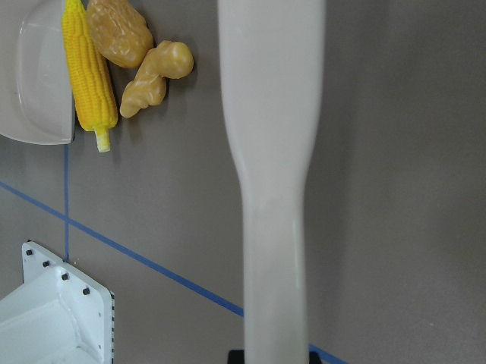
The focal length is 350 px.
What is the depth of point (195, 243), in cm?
42.5
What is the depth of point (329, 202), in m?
0.321
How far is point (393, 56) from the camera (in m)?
0.274
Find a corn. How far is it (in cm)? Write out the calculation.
Location: (96, 110)
Opposite edges: (69, 79), (107, 71)
Size in pixels = sqrt((107 - 69)^2 + (79 - 71)^2) = 39 px
Actual size: about 4.8 cm
Distance from the camera = focal length * actual size / size in pixels = 350 * 4.8 / 39 = 43.1 cm
